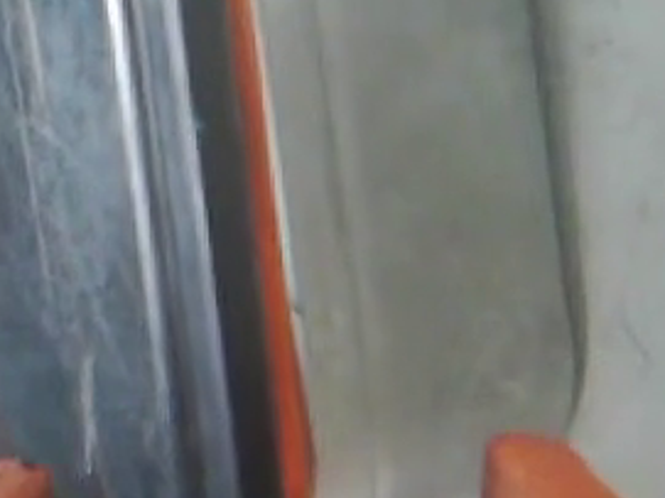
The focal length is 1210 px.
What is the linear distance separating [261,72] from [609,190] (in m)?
0.062

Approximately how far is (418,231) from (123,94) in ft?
0.152

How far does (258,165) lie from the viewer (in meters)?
0.139

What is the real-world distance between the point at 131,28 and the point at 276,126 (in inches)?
0.80

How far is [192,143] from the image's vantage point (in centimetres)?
13.5

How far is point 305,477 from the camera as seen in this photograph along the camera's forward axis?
146mm

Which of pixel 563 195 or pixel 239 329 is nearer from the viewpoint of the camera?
pixel 239 329

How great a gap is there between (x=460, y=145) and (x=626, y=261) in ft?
0.098

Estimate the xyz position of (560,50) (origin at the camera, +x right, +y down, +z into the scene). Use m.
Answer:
(0.034, -0.029, 0.181)

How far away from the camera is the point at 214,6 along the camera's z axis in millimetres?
135

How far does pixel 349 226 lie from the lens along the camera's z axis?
0.154 meters

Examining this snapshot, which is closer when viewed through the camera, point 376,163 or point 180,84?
point 180,84

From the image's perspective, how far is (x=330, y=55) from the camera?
0.152m

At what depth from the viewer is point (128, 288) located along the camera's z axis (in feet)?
0.483

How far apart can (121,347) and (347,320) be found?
29mm

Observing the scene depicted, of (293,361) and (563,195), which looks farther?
(563,195)

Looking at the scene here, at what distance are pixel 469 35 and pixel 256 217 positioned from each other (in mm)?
52

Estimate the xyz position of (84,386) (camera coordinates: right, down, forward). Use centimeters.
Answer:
(-3.3, 1.8, 16.2)

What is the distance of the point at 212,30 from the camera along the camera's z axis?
13.5 cm

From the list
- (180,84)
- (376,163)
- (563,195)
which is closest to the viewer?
(180,84)

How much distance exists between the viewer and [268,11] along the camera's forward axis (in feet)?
0.469

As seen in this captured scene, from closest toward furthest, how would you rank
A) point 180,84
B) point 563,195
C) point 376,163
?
1. point 180,84
2. point 376,163
3. point 563,195

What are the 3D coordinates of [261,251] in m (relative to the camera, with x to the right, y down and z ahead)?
(-0.008, 0.000, 0.139)
